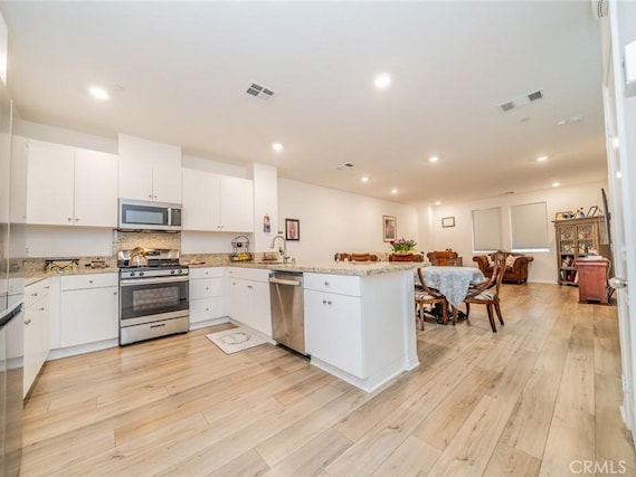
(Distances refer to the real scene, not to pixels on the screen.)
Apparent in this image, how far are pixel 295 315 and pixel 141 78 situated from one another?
2.56 metres

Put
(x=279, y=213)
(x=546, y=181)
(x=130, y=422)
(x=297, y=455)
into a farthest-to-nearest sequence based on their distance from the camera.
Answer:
(x=546, y=181), (x=279, y=213), (x=130, y=422), (x=297, y=455)

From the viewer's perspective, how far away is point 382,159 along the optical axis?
14.3ft

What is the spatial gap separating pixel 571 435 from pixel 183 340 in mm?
3465

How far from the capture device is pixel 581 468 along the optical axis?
4.19 ft

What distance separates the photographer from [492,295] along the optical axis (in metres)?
3.40

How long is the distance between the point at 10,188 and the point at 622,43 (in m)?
2.46

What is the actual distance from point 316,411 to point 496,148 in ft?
14.5

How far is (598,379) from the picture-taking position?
2059 millimetres

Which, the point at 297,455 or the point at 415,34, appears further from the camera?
the point at 415,34

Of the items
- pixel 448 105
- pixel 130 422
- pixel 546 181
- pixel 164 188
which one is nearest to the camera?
pixel 130 422

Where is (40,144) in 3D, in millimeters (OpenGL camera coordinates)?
(-2982, 1010, -2649)

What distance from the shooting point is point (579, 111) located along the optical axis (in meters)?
3.04

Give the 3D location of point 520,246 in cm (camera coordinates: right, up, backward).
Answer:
(585, -22, -759)

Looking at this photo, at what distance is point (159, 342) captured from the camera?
9.85 feet

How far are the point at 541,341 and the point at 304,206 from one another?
4360 millimetres

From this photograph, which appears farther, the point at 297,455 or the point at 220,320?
the point at 220,320

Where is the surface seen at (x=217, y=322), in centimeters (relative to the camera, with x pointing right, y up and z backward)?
(-149, -123, -372)

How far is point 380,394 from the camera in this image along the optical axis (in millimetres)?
1909

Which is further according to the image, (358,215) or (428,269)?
(358,215)

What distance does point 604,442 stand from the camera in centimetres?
143

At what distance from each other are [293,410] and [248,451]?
0.40 meters

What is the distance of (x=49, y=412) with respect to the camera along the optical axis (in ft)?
5.57
